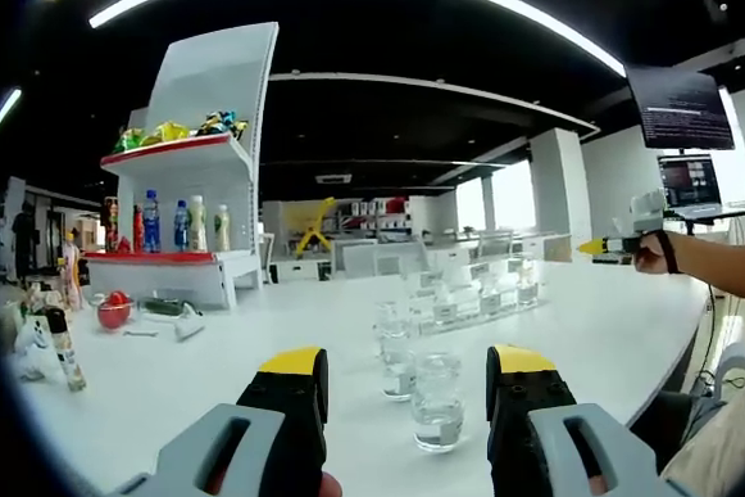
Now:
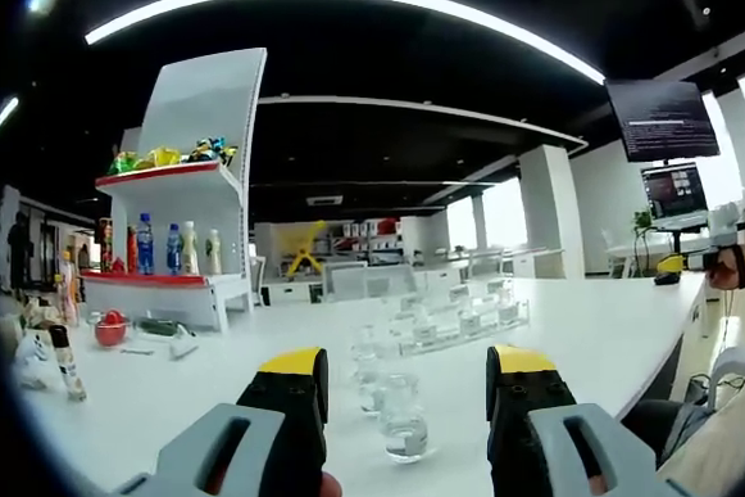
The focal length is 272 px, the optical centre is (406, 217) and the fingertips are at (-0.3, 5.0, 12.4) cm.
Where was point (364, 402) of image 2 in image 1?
[389, 385]
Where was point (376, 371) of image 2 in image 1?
[403, 351]
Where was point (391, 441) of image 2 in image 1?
[426, 429]
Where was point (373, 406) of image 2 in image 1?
[399, 389]
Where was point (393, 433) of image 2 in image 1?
[425, 419]
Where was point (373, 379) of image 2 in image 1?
[399, 360]
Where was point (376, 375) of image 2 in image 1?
[402, 356]
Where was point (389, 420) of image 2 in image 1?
[424, 406]
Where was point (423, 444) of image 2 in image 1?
[458, 432]
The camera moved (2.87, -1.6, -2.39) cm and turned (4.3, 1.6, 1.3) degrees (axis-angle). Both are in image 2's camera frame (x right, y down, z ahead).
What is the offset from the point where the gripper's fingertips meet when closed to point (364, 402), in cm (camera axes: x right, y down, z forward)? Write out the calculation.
Same point in image 1: (389, 385)
Lens distortion: too large to triangulate
Depth ~ 28.5 cm
Right of the camera ~ -5.2 cm
Down from the camera ~ 23.6 cm
Offset = (right, down, depth) - fingertips = (-5.2, 23.6, 28.5) - (-0.3, 5.0, 12.4) = (-4.9, 18.6, 16.1) cm
Between the fingers? no
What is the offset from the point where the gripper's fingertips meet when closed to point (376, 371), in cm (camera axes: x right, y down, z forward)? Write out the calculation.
Same point in image 1: (403, 351)
Lens distortion: too large to triangulate
Depth ~ 29.2 cm
Right of the camera ~ -3.6 cm
Down from the camera ~ 18.8 cm
Offset = (right, down, depth) - fingertips = (-3.6, 18.8, 29.2) - (-0.3, 5.0, 12.4) = (-3.3, 13.8, 16.8) cm
Between the fingers? no
